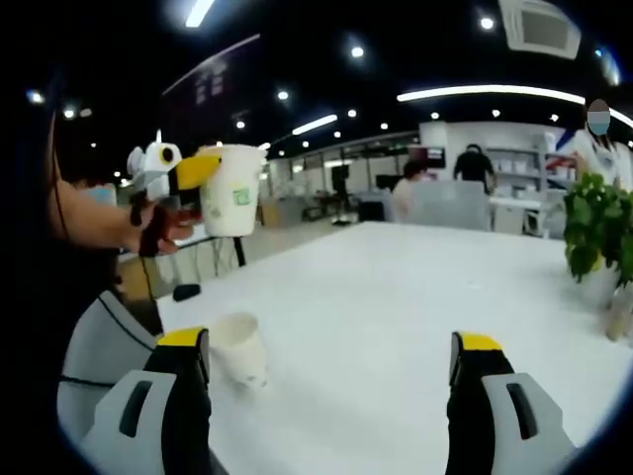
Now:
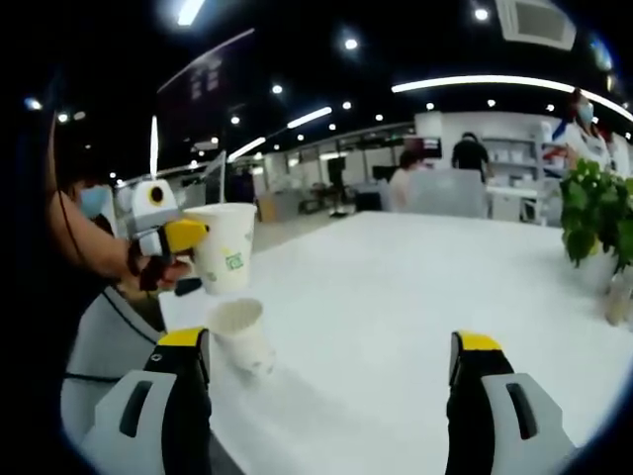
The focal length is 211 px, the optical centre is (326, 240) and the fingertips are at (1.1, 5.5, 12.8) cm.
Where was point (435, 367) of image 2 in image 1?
[435, 374]
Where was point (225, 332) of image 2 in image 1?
[220, 345]
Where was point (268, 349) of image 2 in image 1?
[263, 363]
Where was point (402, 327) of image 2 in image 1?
[400, 338]
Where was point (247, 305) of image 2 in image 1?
[242, 319]
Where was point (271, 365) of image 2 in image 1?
[265, 379]
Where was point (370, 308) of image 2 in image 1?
[369, 320]
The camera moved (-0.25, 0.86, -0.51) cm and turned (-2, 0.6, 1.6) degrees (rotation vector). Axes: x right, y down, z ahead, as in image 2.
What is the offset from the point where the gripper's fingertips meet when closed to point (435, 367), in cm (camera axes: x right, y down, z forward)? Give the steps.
Match in image 1: (435, 374)
Lens distortion: too large to triangulate
Estimated depth ≈ 21.5 cm
Right of the camera ≈ 14.5 cm
Down from the camera ≈ 16.9 cm
From the fingertips = (right, down, depth) - fingertips = (14.5, 16.9, 21.5) - (1.1, 5.5, 12.8) = (13.4, 11.4, 8.7) cm
Would the fingertips close on that exact spot? no
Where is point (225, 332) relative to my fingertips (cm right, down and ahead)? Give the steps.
Match in image 1: (220, 345)
Lens distortion: too large to triangulate
Estimated depth ≈ 19.2 cm
Right of the camera ≈ -11.0 cm
Down from the camera ≈ 10.0 cm
From the fingertips = (right, down, depth) - fingertips = (-11.0, 10.0, 19.2) - (1.1, 5.5, 12.8) = (-12.1, 4.5, 6.4) cm
Would the fingertips close on that exact spot? no
